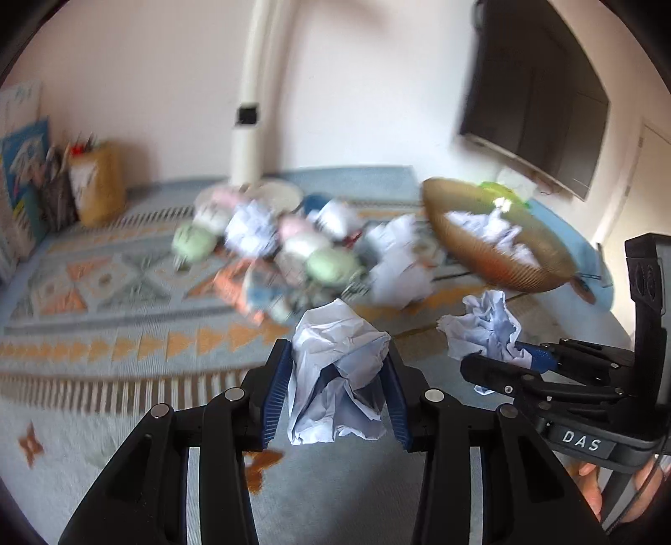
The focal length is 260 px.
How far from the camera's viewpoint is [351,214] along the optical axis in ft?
1.00

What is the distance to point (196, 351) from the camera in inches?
6.71

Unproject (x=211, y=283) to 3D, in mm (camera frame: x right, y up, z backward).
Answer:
(-116, -3, -227)

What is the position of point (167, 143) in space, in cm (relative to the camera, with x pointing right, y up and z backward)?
(-27.7, 22.9, -32.3)

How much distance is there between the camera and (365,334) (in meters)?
0.11

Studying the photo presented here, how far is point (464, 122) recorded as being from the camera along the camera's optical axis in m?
0.37

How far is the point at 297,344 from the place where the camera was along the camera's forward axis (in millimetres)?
107

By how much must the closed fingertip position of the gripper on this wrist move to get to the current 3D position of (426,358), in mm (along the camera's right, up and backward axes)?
(79, -31, -68)

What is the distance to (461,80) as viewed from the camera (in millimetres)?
386

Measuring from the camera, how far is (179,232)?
0.23 meters

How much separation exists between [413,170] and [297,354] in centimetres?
53.1

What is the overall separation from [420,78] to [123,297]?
591 mm

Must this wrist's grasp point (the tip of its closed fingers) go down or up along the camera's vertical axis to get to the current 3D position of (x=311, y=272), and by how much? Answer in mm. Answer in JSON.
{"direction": "up", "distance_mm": 42}

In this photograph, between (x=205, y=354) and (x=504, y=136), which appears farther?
(x=504, y=136)

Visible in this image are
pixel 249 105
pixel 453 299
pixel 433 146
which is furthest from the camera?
pixel 433 146

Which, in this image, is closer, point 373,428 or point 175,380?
point 373,428

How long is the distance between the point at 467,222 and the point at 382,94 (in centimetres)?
29.6

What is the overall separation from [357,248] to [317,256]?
6.9 cm

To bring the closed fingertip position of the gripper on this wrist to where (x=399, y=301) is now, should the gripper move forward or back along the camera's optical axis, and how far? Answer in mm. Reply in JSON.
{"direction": "forward", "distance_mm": 95}

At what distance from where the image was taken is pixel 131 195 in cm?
33.3

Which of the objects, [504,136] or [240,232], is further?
[504,136]

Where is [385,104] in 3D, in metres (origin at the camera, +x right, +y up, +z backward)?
(0.099, 0.333, -0.400)

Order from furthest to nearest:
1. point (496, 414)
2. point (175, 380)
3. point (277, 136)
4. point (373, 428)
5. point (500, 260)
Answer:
1. point (277, 136)
2. point (500, 260)
3. point (175, 380)
4. point (373, 428)
5. point (496, 414)

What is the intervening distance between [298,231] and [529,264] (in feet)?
0.82

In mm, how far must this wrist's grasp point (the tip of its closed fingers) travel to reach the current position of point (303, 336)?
29

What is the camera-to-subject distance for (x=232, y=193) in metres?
0.28

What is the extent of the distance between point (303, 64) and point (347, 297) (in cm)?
38.3
